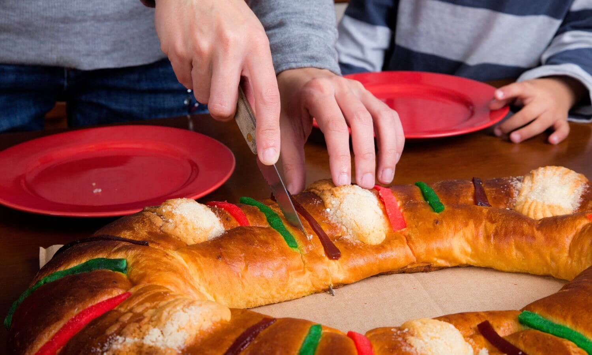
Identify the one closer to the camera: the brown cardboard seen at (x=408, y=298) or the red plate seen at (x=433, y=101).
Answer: the brown cardboard
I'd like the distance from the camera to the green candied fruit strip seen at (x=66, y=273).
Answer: 640mm
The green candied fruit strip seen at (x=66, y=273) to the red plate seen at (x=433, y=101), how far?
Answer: 580mm
